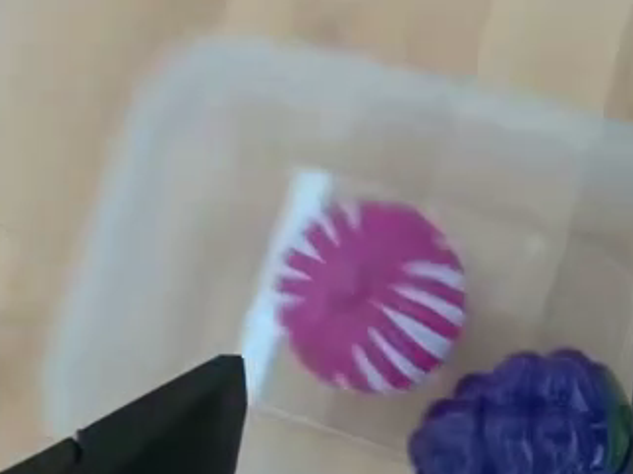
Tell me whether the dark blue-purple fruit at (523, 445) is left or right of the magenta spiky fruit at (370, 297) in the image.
right
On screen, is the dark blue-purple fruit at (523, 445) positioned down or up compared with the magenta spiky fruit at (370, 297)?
down
